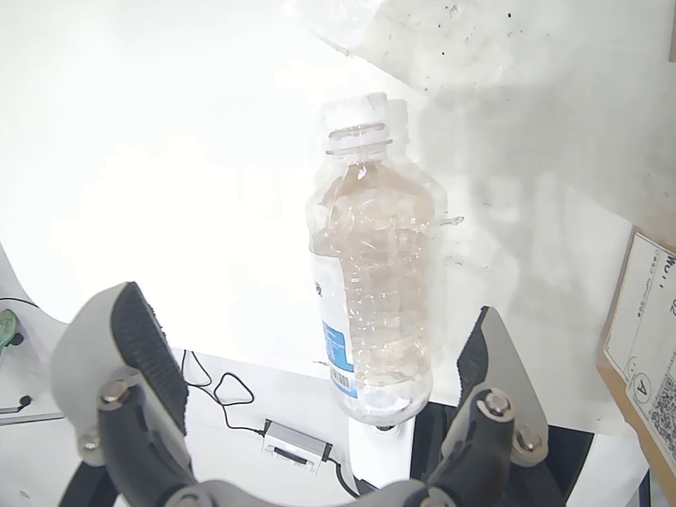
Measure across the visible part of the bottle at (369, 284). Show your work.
True size: about 18.8 cm
Edge pixels: (366, 423), (375, 93)
Apparent size = sqrt((375 - 366)^2 + (423 - 93)^2) = 330 px
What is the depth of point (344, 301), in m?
0.169
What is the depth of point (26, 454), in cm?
231.9
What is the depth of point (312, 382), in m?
1.197
